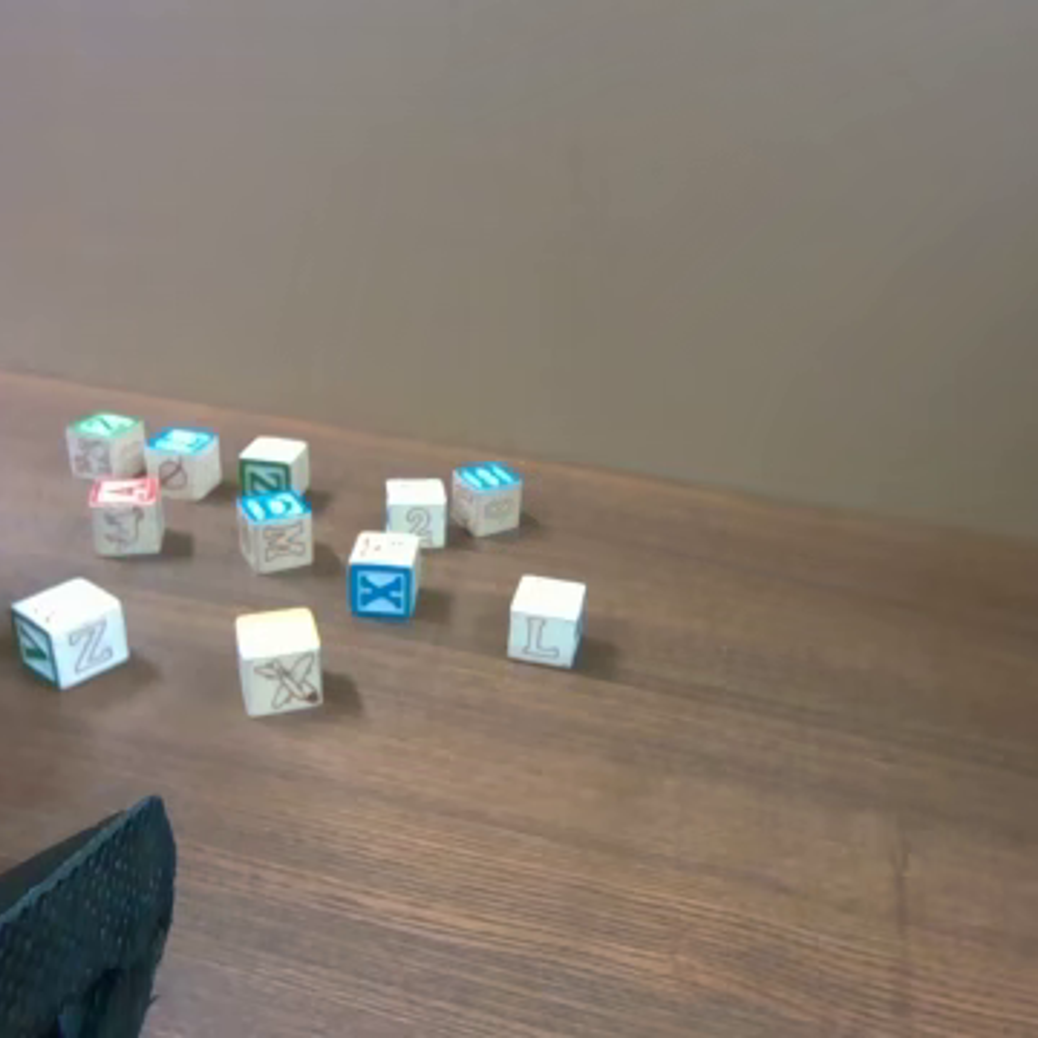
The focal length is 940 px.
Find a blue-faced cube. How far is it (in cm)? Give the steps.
Position in the image: (382, 563)
Opposite edges: (384, 534), (384, 618)
Size in pixels = 618 - 534 = 84 px
Real size: about 4.0 cm
Depth = focal length * real size / size in pixels = 940 * 4.0 / 84 = 44.8 cm
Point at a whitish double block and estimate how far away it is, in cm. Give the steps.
Position in the image: (67, 621)
Opposite edges: (22, 652), (121, 613)
Size in pixels = sqrt((121 - 22)^2 + (652 - 613)^2) = 106 px
Real size: about 4.1 cm
Depth = focal length * real size / size in pixels = 940 * 4.1 / 106 = 36.4 cm
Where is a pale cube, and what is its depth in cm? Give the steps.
Position in the image: (278, 635)
Opposite edges: (272, 611), (287, 711)
Size in pixels = sqrt((287 - 272)^2 + (711 - 611)^2) = 101 px
Real size: about 4.1 cm
Depth = focal length * real size / size in pixels = 940 * 4.1 / 101 = 38.2 cm
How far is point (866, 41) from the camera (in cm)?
51.3
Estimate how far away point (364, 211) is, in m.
0.596
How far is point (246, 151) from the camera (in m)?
0.590
